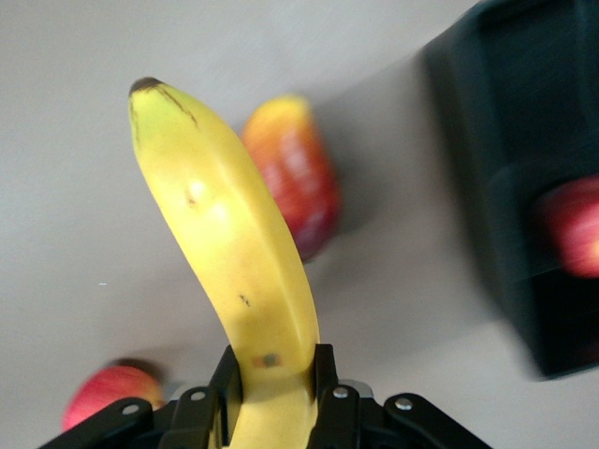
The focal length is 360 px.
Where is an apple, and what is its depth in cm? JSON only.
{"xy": [572, 224], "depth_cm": 25.8}
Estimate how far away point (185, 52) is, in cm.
25.9
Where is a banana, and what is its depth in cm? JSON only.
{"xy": [232, 224], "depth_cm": 11.9}
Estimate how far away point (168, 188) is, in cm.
11.7
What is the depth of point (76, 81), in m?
0.265
